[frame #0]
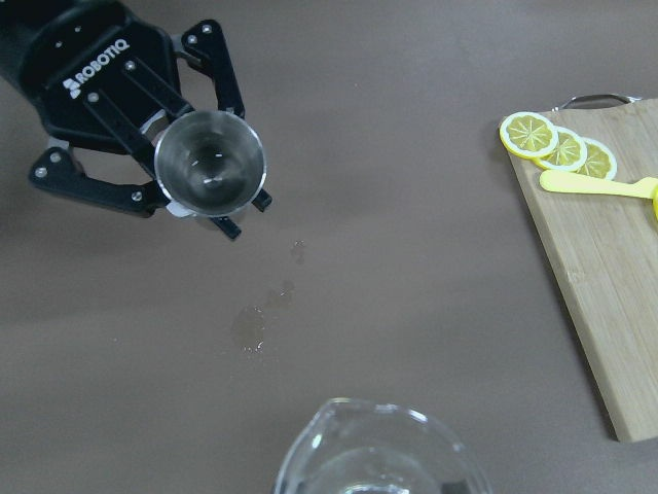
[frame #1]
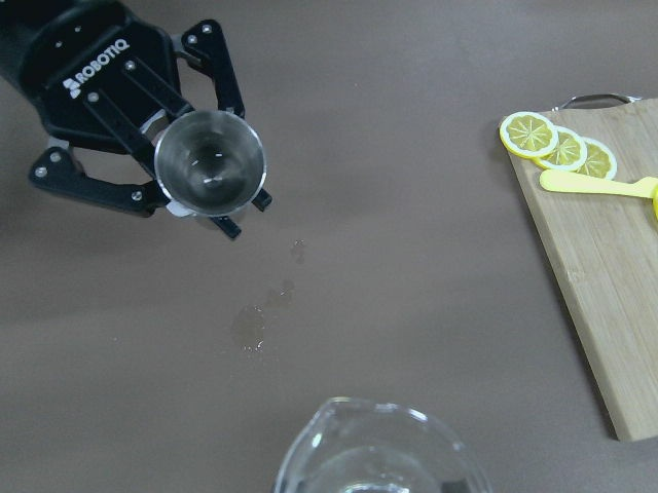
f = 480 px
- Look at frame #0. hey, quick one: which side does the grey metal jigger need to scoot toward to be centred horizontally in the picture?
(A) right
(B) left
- A
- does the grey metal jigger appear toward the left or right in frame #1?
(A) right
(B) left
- B
